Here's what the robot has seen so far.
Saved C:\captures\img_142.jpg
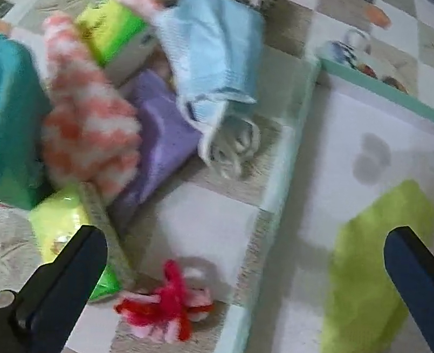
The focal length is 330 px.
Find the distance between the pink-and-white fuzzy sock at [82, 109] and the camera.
Depth: 6.7 inches.
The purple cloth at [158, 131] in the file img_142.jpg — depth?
That's 7.6 inches.
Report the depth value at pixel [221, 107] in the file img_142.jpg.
The depth is 7.5 inches.
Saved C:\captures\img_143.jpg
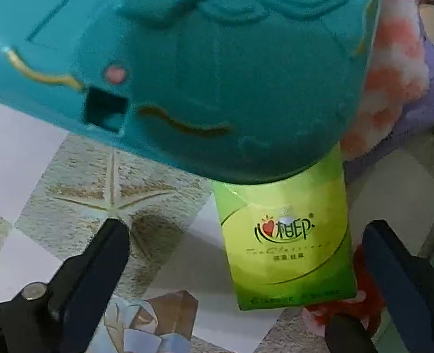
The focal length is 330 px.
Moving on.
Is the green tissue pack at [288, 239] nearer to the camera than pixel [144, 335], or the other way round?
Going with the green tissue pack at [288, 239].
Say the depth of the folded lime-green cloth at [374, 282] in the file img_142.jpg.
Maybe 8.1 inches.
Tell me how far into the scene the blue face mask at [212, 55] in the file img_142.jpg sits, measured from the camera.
Its depth is about 7.4 inches.
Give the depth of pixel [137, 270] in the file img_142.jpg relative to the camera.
It's roughly 7.8 inches from the lens.
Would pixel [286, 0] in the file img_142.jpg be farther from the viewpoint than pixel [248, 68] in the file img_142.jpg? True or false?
true
